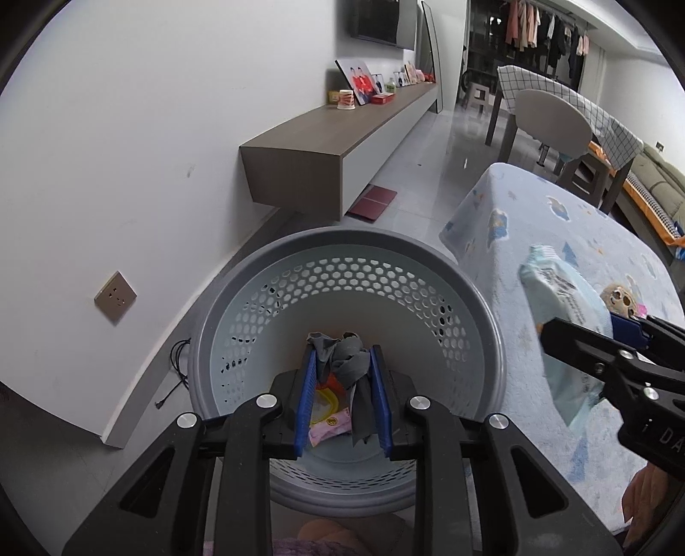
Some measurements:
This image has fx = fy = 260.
**Question:** Estimate the distance from the camera to the spot at [470, 86]. Report lengths in centimetres. Roughly is fine.
**Answer:** approximately 270 cm

**Question:** Estimate the distance from the camera to the spot at [379, 62]. Report lengths in centimetres. Roughly is fine.
**Answer:** approximately 124 cm

**Question:** Estimate the distance from the camera to the spot at [413, 389]. Report lengths in centimetres. Roughly is fine.
**Answer:** approximately 9 cm

**Question:** Estimate the distance from the camera to the spot at [196, 294]. Report lengths in centimetres. Roughly is fine.
**Answer:** approximately 68 cm

